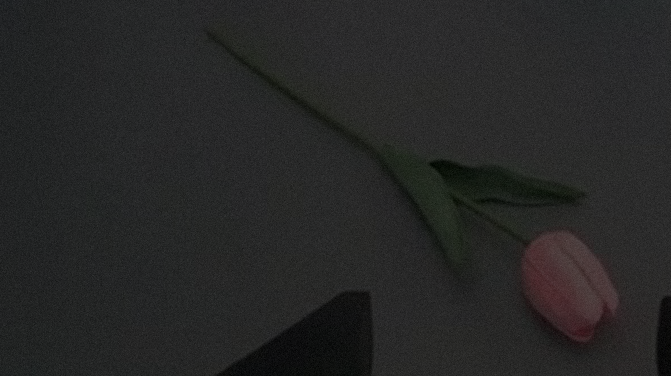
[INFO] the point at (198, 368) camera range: 34.7 centimetres
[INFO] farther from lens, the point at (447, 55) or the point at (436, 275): The point at (447, 55)
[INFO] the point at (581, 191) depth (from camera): 33.4 centimetres
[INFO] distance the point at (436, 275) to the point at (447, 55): 14.7 centimetres
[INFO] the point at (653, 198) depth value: 32.3 centimetres
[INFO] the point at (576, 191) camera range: 33.4 centimetres
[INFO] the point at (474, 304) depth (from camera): 32.0 centimetres
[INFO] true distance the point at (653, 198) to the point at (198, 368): 22.4 centimetres
